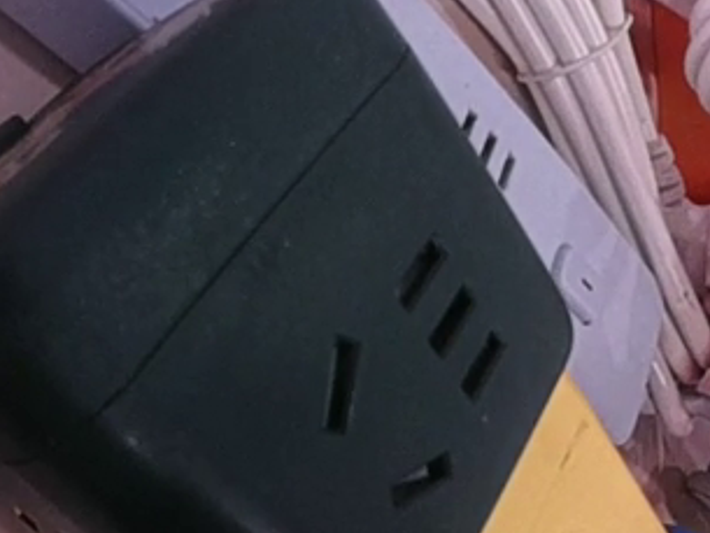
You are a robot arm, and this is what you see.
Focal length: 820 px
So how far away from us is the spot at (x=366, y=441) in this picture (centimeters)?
About 7.0 centimeters from the camera.

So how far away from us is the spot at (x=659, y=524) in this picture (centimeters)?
About 12.1 centimeters from the camera.

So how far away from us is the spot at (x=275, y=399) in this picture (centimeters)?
About 6.4 centimeters from the camera.

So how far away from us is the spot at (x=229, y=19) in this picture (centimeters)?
About 6.7 centimeters from the camera.

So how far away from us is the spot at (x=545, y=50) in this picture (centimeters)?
About 18.2 centimeters from the camera.

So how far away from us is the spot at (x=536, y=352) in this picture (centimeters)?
About 8.7 centimeters from the camera.

